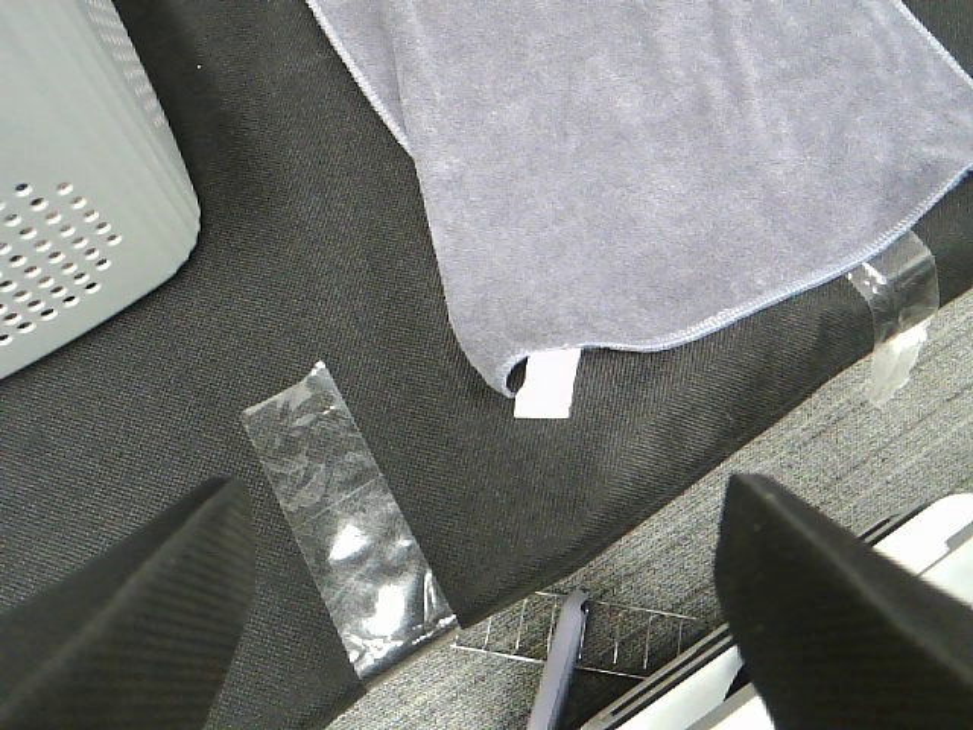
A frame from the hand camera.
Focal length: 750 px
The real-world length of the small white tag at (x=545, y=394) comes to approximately 0.031 meters.
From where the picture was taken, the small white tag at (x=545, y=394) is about 0.349 meters away.
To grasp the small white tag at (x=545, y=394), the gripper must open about 0.022 meters.
